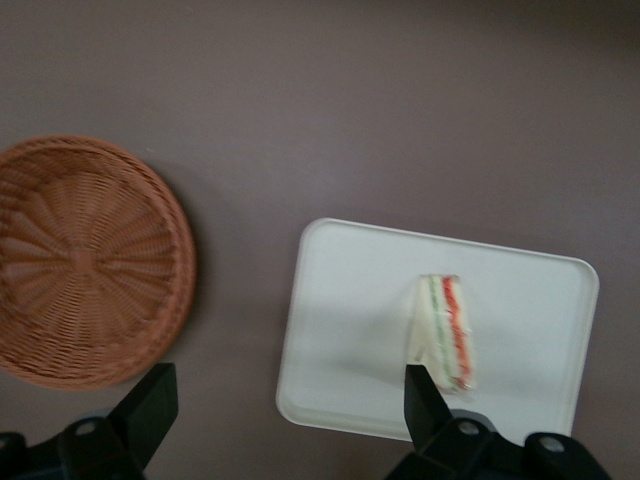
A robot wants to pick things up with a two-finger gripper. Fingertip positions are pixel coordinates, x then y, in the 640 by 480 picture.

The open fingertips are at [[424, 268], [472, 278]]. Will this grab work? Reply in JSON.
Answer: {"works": false, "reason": "slips"}

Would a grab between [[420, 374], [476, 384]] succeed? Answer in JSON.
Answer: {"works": true}

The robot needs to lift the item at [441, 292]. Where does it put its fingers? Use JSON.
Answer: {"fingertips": [[423, 356], [479, 367]]}

